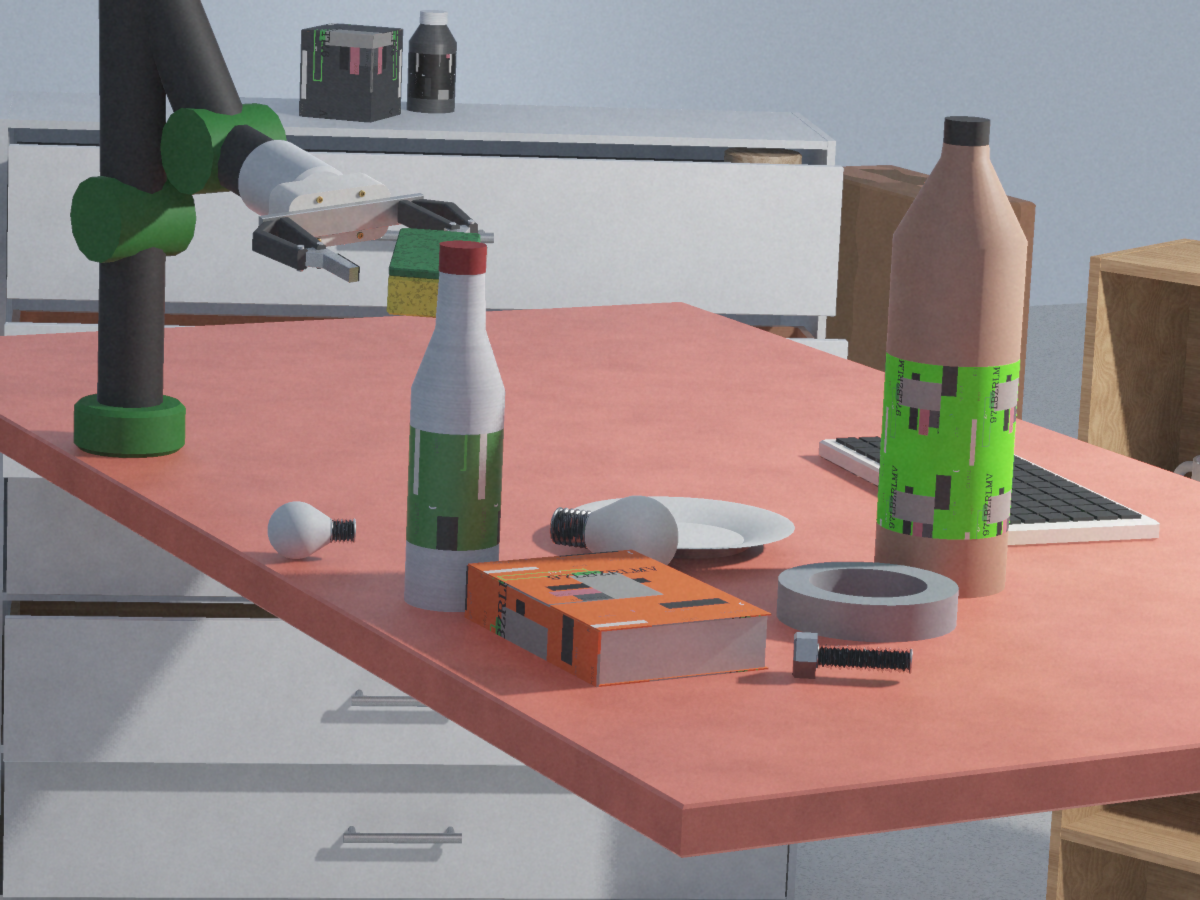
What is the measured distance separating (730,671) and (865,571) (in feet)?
0.678

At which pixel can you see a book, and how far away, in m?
(616, 617), 2.362 m

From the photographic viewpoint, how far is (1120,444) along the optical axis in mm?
3659

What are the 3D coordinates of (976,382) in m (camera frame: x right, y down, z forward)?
(0.245, -0.044, 2.559)

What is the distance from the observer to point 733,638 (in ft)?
7.808

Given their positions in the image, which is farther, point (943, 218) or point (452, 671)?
point (943, 218)

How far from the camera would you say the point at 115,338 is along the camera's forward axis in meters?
2.900

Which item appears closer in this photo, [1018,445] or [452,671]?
[452,671]

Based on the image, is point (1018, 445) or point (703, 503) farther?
point (1018, 445)

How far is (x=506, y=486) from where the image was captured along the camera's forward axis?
2.863m

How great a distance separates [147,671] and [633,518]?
1.613m

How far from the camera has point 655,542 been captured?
8.468ft

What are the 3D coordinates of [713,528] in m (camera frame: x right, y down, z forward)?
(0.079, 0.055, 2.741)

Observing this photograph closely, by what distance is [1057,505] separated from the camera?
2800mm

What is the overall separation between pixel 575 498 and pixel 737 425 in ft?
1.027

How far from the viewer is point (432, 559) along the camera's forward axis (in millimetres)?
2493

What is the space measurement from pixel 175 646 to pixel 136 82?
1.333 m

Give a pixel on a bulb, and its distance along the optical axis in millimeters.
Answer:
[619,528], 2582 millimeters

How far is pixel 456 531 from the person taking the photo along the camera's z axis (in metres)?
2.487
